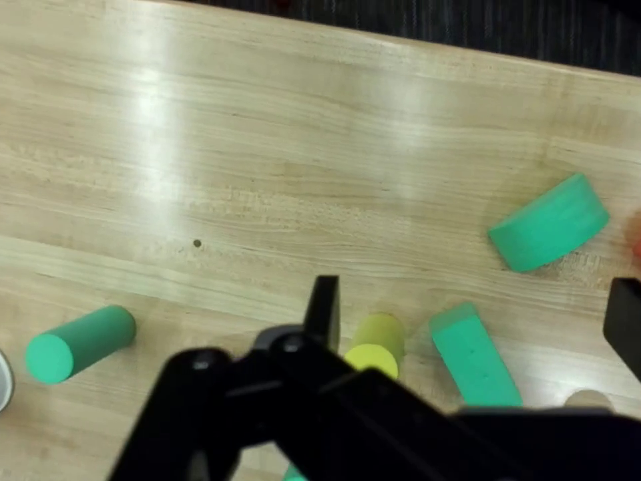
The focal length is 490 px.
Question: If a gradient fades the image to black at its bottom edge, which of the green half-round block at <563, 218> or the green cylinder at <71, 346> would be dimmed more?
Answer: the green cylinder

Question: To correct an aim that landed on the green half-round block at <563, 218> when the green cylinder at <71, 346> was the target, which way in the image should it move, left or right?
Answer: left

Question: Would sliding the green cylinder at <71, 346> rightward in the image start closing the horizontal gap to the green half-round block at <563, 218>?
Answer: yes

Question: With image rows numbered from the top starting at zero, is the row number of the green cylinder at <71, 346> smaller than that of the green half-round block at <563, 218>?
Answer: no

